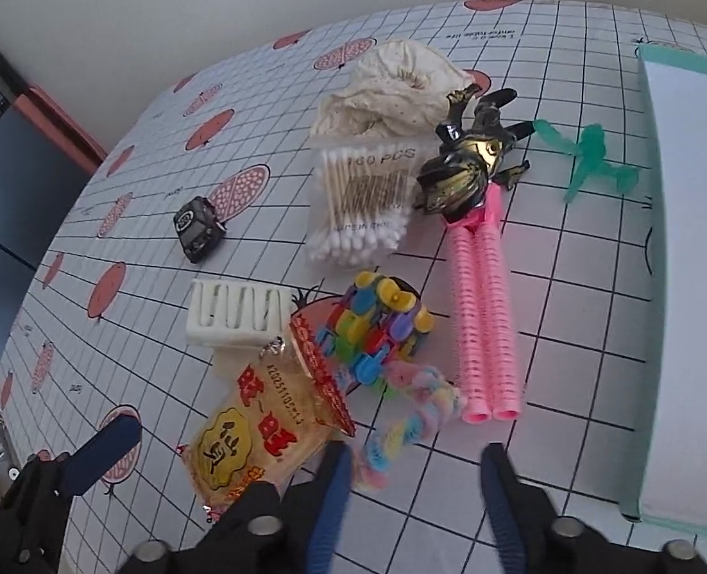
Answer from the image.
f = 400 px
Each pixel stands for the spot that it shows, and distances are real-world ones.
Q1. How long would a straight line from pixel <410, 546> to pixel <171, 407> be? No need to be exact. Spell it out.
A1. Seven inches

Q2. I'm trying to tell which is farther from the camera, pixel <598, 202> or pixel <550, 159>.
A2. Pixel <550, 159>

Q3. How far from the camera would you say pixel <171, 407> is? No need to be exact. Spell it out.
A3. Nine inches

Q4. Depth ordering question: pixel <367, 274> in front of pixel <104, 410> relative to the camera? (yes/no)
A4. Yes

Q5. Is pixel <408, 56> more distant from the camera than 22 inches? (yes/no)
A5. No

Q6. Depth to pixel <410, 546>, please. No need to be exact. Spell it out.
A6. Five inches

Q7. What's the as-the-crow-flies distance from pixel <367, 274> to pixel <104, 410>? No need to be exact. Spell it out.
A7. Ten inches

